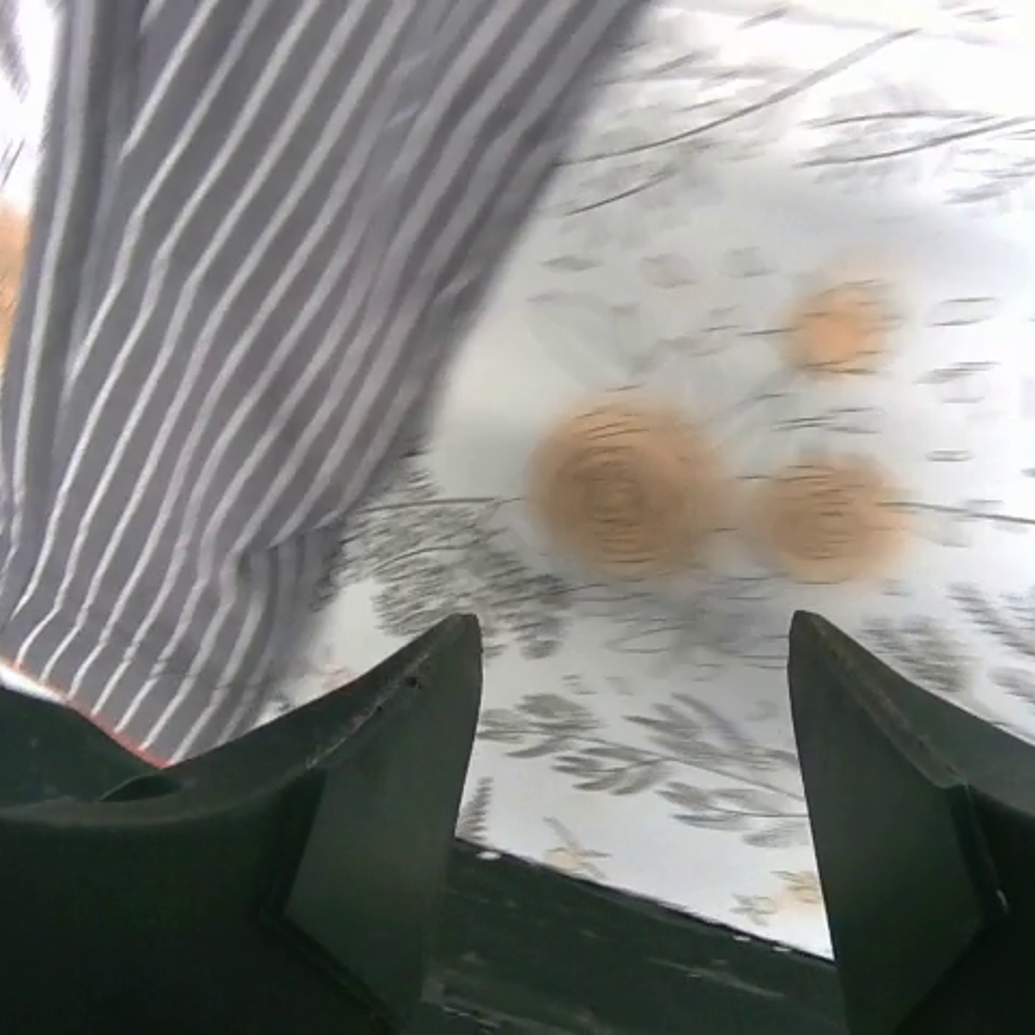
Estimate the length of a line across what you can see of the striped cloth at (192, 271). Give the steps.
Actual span ≈ 9.6 cm
Edge pixels: (40, 191), (433, 397)
Span in the image = √((433 - 40)² + (397 - 191)²) = 444 px
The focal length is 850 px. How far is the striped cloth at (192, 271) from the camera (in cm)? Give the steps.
Distance from the camera = focal length × actual span / span in the image = 850 × 9.6 / 444 = 18.4 cm
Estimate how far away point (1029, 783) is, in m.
0.08
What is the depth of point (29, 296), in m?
0.19
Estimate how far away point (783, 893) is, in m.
0.21
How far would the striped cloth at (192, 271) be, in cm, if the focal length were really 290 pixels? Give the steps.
Distance from the camera = focal length × actual span / span in the image = 290 × 9.6 / 444 = 6.3 cm
